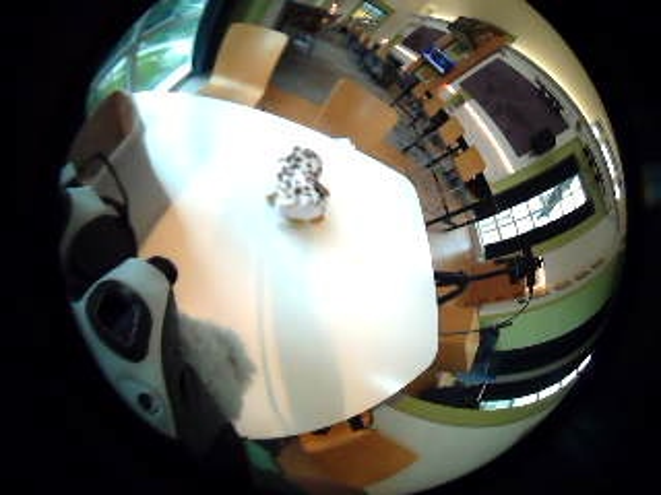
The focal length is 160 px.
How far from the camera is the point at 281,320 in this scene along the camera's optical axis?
0.777 feet

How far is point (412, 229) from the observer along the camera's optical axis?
504mm

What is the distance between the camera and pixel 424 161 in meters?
2.57

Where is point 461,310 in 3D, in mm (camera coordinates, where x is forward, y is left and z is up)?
(1327, -1414, -820)

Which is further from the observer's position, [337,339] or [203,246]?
[337,339]

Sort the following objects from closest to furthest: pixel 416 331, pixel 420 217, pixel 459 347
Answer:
pixel 416 331, pixel 420 217, pixel 459 347

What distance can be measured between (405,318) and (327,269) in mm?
283

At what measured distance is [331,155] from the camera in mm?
405

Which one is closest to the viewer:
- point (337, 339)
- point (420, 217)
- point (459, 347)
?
point (337, 339)

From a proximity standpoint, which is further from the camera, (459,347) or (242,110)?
(459,347)

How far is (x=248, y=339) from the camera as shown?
7.92 inches

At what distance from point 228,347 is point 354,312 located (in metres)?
0.25

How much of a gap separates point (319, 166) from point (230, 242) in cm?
20.6

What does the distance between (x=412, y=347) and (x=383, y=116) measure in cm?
102.2

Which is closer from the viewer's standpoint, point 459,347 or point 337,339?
point 337,339

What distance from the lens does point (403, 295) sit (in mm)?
402

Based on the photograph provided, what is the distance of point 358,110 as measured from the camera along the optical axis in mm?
628

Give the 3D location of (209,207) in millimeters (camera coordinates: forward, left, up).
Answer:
(220, 220, 53)

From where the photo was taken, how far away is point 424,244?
0.53 meters

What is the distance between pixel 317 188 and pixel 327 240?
0.12m

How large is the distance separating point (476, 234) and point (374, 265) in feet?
12.79

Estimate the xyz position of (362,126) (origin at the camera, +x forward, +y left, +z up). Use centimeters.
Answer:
(72.2, -14.5, 60.2)

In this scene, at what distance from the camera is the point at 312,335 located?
0.832 feet
